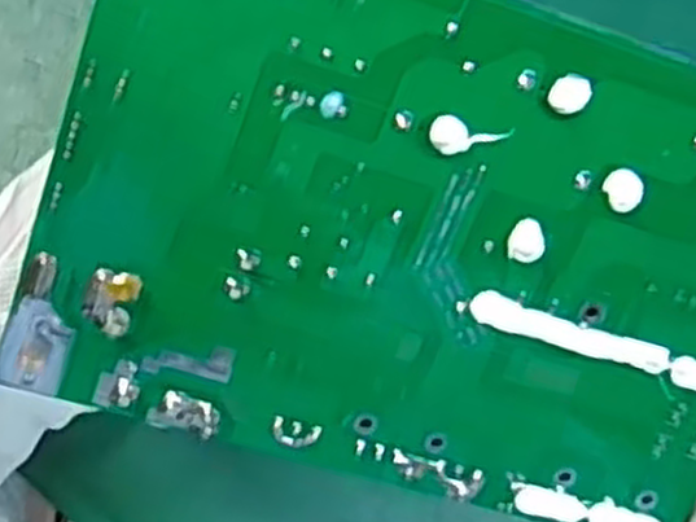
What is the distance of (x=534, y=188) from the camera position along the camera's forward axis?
0.254m

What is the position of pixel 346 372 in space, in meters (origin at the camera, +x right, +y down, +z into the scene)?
(0.000, 0.029, 0.275)

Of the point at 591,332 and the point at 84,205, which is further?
the point at 591,332

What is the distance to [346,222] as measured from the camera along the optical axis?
256 millimetres

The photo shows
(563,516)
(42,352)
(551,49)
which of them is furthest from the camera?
(563,516)

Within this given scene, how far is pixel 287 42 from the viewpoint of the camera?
0.234 meters

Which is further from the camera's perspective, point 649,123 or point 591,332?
point 591,332

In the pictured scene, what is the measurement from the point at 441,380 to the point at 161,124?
3.99 inches

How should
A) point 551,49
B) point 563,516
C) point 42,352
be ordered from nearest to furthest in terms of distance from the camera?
1. point 551,49
2. point 42,352
3. point 563,516

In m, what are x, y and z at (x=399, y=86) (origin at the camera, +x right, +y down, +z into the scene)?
(0.012, -0.042, 0.241)

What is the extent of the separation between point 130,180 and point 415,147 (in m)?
0.069

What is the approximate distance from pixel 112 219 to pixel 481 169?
0.300 feet

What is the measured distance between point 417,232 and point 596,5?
171 millimetres

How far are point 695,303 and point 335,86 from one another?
0.113 metres

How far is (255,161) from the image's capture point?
0.247 metres

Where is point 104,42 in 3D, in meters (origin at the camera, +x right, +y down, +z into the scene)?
(-0.056, -0.050, 0.232)

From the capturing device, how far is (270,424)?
28.1 centimetres

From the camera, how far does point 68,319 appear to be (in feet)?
0.859

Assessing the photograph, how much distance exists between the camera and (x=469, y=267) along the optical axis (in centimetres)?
26.4

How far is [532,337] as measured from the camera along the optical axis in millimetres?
273

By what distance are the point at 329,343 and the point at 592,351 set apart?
0.232 ft

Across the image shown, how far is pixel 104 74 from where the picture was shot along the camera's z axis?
0.235 meters
